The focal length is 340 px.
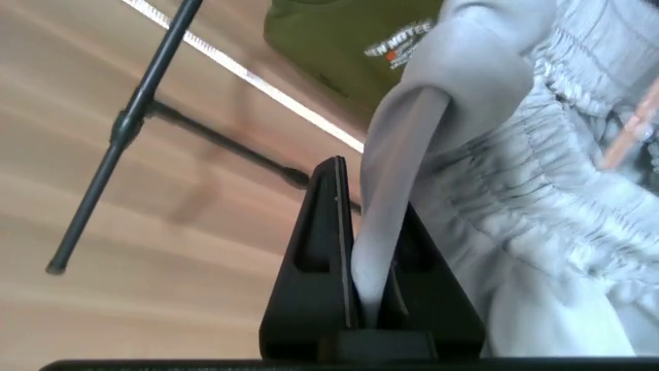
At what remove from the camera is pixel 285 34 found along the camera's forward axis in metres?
0.711

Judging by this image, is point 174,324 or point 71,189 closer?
point 71,189

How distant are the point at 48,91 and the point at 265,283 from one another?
0.735m

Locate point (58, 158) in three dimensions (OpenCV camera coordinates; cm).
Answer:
(-49.9, -5.1, 62.2)

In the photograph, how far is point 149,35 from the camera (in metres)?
0.630

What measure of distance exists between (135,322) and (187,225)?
0.985ft

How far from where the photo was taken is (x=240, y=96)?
77.3 centimetres

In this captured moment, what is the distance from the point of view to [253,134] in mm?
845

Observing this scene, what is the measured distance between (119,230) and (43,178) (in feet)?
0.615

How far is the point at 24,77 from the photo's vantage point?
21.71 inches

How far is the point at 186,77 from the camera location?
70.1 cm

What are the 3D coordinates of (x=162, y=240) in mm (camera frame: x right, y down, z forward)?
(-401, 136, 822)

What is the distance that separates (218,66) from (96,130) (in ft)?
0.888

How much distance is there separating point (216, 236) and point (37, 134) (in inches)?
17.20

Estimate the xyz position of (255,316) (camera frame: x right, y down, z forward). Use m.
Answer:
(-0.225, 0.427, 1.086)

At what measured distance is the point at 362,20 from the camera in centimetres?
62.3

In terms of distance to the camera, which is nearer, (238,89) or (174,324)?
(238,89)

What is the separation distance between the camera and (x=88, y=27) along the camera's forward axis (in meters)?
0.582

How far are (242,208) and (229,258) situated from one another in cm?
15.8

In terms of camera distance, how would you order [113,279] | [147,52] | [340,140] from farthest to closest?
[340,140]
[113,279]
[147,52]

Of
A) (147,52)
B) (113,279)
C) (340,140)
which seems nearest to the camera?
(147,52)

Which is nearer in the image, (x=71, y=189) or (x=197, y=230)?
(x=71, y=189)

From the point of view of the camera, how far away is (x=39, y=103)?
22.76 inches
